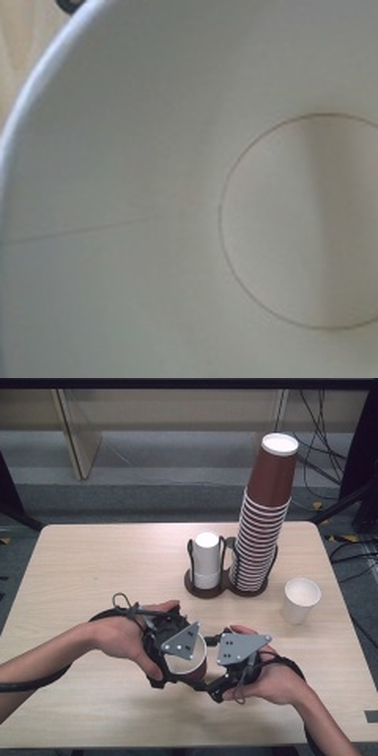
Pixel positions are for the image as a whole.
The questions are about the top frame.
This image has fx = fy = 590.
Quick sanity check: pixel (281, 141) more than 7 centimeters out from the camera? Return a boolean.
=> True
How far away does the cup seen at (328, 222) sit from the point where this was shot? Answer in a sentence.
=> It's 14.7 centimeters away.
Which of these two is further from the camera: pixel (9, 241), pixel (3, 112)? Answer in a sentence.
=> Pixel (3, 112) is the farther one.
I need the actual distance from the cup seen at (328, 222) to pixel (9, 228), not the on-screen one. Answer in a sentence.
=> The distance is about 9.3 centimeters.
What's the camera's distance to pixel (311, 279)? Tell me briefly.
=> Roughly 14.9 centimeters from the viewpoint.
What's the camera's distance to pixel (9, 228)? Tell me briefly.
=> Somewhere near 7.3 centimeters.
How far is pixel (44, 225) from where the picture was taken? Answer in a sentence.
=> Its depth is about 7.8 centimeters.
